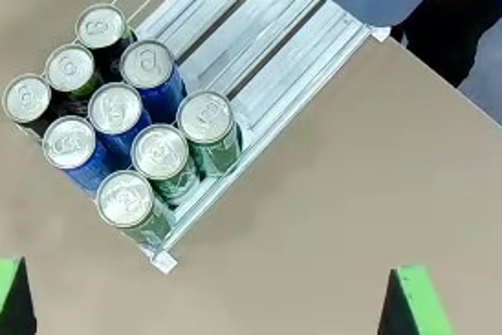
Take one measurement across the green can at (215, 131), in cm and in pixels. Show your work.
Actual span ≈ 4.4 cm
Edges: (189, 142), (235, 124)
Span in the image = √((235 − 189)² + (142 − 124)²) = 49 px
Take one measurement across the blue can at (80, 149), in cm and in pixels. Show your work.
Actual span ≈ 4.3 cm
Edges: (62, 169), (94, 136)
Span in the image = √((94 − 62)² + (169 − 136)²) = 46 px
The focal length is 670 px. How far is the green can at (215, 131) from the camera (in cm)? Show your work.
Distance from the camera = focal length × actual span ÷ span in the image = 670 × 4.4 ÷ 49 = 60.2 cm
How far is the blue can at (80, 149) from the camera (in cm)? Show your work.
Distance from the camera = focal length × actual span ÷ span in the image = 670 × 4.3 ÷ 46 = 62.6 cm
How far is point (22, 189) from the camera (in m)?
0.749
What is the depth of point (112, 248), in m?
0.711
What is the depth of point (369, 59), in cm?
74.9
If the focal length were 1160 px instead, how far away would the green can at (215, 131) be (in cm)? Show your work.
Distance from the camera = focal length × actual span ÷ span in the image = 1160 × 4.4 ÷ 49 = 104.2 cm
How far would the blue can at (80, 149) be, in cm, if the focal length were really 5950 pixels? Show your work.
Distance from the camera = focal length × actual span ÷ span in the image = 5950 × 4.3 ÷ 46 = 556.2 cm
